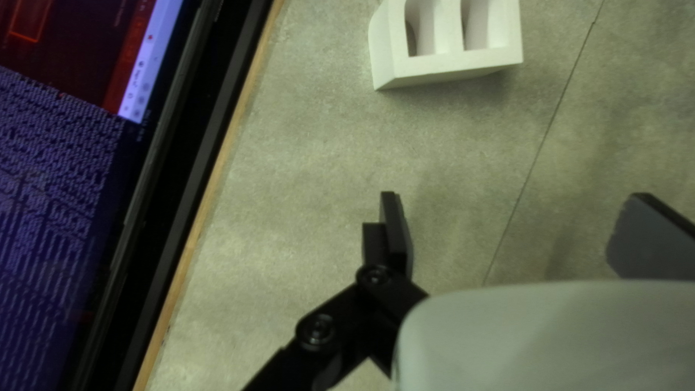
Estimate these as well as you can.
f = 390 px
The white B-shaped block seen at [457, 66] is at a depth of 180 millimetres.
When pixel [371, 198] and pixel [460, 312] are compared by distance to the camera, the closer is pixel [460, 312].
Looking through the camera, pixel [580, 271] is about 253 millimetres away.
